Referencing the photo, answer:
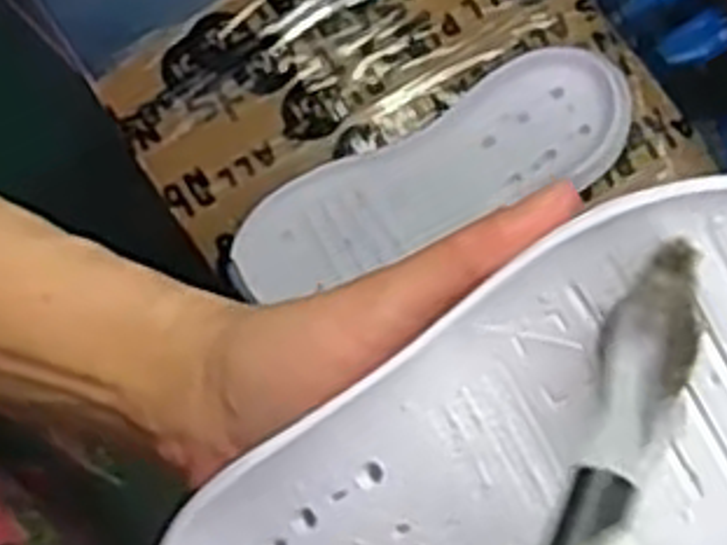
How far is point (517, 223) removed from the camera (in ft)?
1.03

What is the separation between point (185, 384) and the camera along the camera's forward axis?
13.86 inches

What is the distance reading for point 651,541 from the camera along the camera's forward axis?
0.985ft

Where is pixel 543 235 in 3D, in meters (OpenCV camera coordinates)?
(0.043, -0.009, 0.309)

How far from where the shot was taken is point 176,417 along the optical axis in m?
0.36

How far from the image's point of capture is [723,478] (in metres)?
0.30

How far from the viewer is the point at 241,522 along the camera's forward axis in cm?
34.5

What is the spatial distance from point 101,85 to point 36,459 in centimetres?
28.1

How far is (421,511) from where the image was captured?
1.073 ft

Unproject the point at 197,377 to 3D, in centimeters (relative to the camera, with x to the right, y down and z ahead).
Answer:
(-4.3, 2.7, 35.1)

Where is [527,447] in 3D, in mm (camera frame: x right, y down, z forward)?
(40, 42, 318)

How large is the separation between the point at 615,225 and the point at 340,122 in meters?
0.39

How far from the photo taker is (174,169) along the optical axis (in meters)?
0.69

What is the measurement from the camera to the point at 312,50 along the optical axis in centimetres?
69.2
